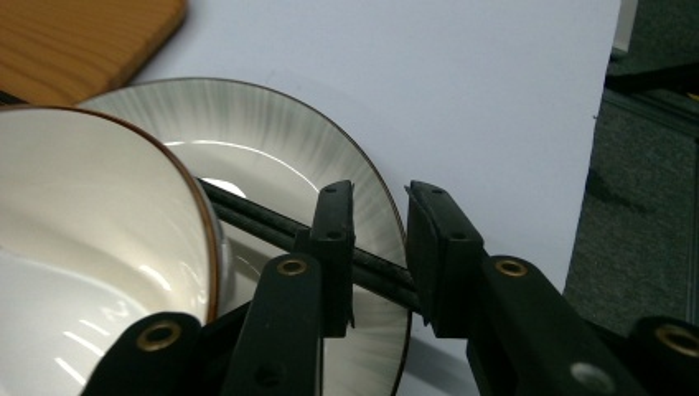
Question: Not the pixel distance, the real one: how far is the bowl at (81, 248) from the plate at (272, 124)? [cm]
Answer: 8.9 centimeters.

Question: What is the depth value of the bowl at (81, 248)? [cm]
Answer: 13.4 centimeters.

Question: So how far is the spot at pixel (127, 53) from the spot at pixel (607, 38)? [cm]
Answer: 28.5 centimeters.

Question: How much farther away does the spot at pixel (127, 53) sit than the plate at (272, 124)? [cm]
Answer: 3.8 centimeters.

